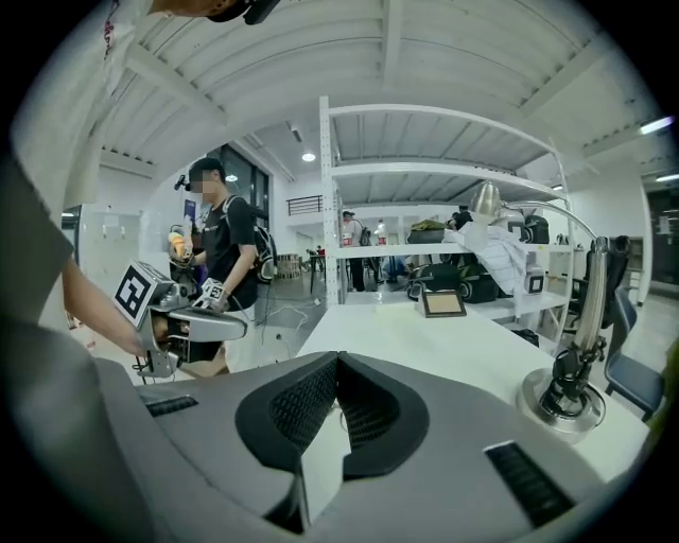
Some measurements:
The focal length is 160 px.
### I'd like the distance from the camera to the point at (454, 294). (Unit: cm) Leave out the unit.
53.0

### how far the point at (451, 244) from the point at (289, 336)
(Unit: cm) Leave out the unit.
162.1

### what depth is the point at (400, 350) at
(Unit: cm) Leave out the unit.
34.5

### Where along the depth axis is the point at (305, 230), counting from the camera, in cm? Leave out the unit.
554.8

### Please identify which of the point at (395, 136) and the point at (302, 237) is nearest the camera.
point at (395, 136)

### From this vantage point, how far off is the point at (451, 244), in cm? Leave out the unit.
67.6

### Quick one: depth of the point at (289, 336), in cm? Leave out the unit.
156.9

### how far is the point at (400, 350) from the point at (305, 230) in real life
(Unit: cm) Leave out the unit.
560.4

